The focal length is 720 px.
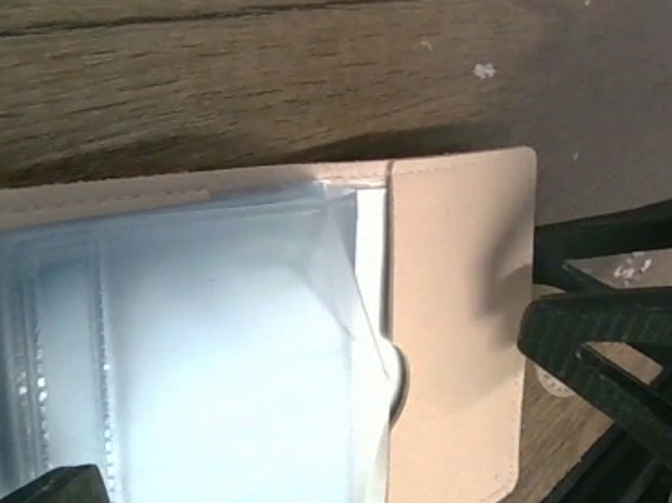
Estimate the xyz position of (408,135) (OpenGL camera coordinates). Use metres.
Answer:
(0.018, 0.028, -0.171)

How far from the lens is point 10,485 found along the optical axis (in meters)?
0.107

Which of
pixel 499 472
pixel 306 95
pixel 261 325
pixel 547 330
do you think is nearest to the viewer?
pixel 261 325

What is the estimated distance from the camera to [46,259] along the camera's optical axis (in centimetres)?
10.3

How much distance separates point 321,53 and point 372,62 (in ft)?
0.050

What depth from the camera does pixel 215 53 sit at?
0.429 feet

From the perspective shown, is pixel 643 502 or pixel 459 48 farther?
pixel 643 502

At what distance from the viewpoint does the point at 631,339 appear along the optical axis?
163 millimetres

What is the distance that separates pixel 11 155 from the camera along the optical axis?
11.0 cm

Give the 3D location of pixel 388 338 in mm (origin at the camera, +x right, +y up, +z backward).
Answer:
(12, -20, -162)

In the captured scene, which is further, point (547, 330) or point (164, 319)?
point (547, 330)

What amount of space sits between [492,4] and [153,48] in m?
0.100

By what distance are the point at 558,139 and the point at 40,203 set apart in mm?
162

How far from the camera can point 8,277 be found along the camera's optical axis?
10.2cm

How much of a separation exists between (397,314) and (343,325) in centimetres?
2.6

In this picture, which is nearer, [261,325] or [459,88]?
[261,325]

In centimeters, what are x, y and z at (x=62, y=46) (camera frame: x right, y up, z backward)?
(-4.1, 3.1, -11.3)

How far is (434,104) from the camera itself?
0.576ft

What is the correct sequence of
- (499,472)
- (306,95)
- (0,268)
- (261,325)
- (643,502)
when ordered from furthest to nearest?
(643,502) → (499,472) → (306,95) → (261,325) → (0,268)

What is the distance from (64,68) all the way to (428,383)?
108 mm

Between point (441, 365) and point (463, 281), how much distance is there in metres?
0.022

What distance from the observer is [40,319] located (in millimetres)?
104

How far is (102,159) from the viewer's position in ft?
0.393
